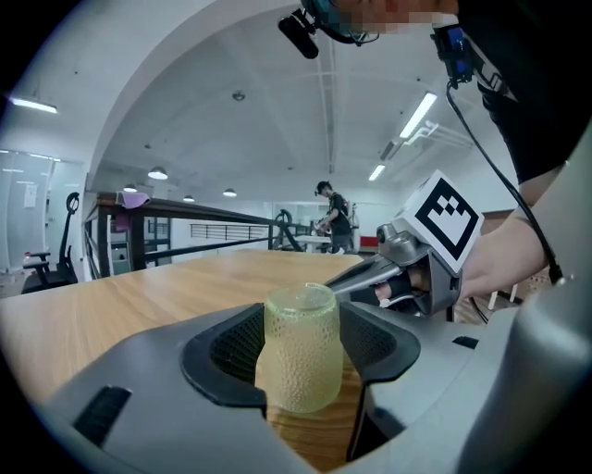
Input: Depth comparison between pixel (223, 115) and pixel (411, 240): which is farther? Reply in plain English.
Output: Pixel (223, 115).
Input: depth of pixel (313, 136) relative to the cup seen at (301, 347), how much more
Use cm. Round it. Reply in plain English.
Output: The gap is 311 centimetres.
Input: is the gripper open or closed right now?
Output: open, around the cup
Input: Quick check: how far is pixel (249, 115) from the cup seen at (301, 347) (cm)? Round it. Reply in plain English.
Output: Somewhere around 373 centimetres.
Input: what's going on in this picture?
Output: a fisheye view from a gripper shows a textured, yellowish see-through cup between its jaws at a wooden table, with a person's arm close by and someone else standing in the background of a big white room.
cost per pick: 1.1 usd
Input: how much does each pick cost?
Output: each pick costs 1.1 usd.
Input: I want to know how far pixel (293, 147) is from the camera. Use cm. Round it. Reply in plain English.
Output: 372 centimetres from the camera.
